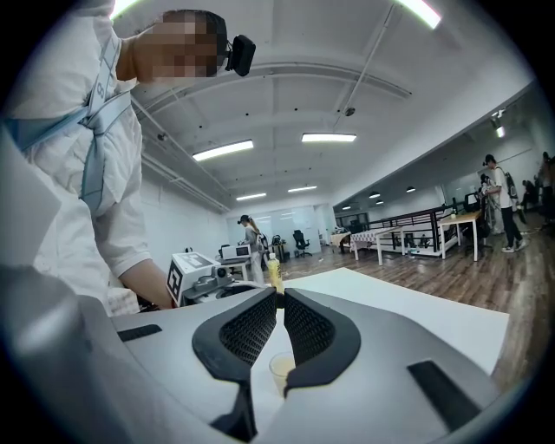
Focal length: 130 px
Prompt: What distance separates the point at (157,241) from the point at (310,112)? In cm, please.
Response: Approximately 431.4cm.

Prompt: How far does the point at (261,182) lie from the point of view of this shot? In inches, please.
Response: Approximately 211.7in.

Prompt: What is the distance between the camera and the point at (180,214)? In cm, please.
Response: Approximately 301.2cm.

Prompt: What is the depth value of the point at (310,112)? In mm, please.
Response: Approximately 2378mm.

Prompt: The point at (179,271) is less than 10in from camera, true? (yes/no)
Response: Yes.

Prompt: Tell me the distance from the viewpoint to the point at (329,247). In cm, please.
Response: Approximately 549.4cm.

